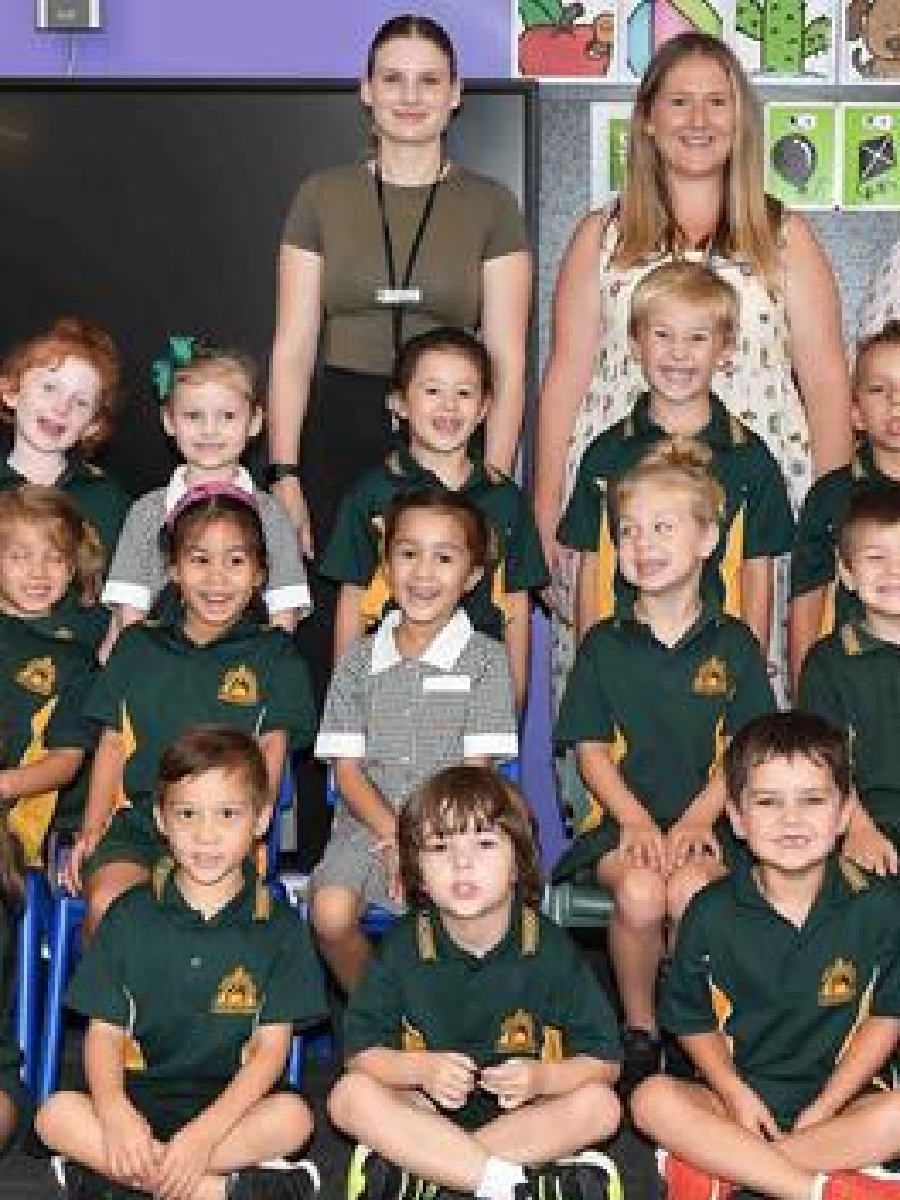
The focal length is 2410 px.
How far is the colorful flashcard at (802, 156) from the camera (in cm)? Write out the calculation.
Endpoints: (802, 102), (802, 209)
True size ~ 21.7 cm
Size in pixels = 209 - 102 = 107 px
Distance = focal length * true size / size in pixels = 2410 * 21.7 / 107 = 488.8 cm
